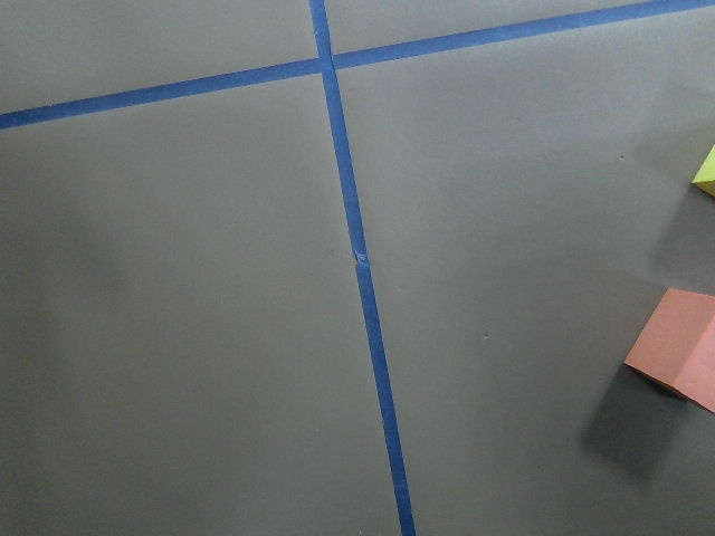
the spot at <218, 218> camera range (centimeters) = 35.9
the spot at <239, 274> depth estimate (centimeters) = 36.1
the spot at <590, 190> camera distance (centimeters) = 36.0
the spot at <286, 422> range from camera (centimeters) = 36.8
